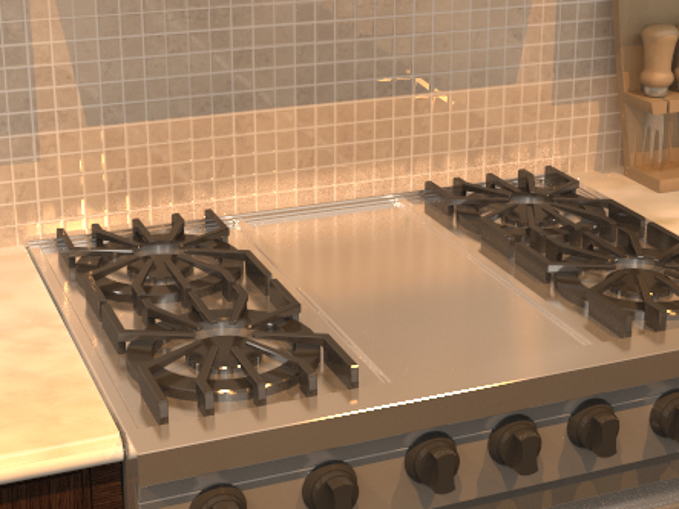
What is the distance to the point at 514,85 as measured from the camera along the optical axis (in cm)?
222

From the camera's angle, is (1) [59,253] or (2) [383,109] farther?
(2) [383,109]

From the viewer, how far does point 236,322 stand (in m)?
1.67

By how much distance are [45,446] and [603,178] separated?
1186 millimetres

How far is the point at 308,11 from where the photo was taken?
204 cm

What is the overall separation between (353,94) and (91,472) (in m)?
0.85

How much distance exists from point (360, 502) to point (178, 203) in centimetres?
67

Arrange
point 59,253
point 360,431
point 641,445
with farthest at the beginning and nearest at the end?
point 59,253
point 641,445
point 360,431

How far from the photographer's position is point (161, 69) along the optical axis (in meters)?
1.99

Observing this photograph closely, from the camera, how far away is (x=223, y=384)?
5.08 ft

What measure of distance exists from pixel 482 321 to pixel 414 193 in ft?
1.61

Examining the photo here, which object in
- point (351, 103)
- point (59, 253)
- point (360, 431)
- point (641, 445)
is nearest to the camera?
point (360, 431)

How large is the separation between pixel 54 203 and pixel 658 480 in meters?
0.94

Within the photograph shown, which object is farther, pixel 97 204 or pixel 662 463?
pixel 97 204

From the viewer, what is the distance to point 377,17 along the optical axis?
209 cm

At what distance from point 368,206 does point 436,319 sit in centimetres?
45

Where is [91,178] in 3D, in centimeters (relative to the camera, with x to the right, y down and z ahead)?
(-37, -11, 200)

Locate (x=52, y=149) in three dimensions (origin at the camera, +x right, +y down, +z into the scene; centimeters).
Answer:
(-42, -15, 197)

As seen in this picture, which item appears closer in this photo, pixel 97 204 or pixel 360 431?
pixel 360 431

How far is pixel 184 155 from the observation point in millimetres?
2045

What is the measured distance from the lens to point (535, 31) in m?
2.20

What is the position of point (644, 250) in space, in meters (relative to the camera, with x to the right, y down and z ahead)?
(0.44, -0.01, 1.94)

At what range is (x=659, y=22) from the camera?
221 centimetres
